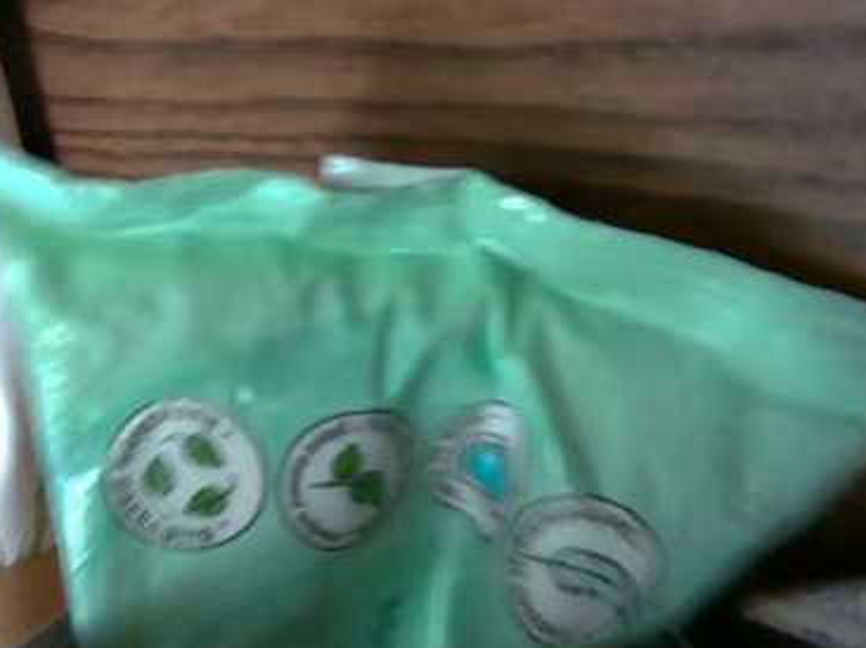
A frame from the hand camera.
Tell me the horizontal and vertical moves to align the end effector with the teal packet at pixel (441, 417). (Unit: inches) Answer: 0.2 in to the right, 1.2 in up
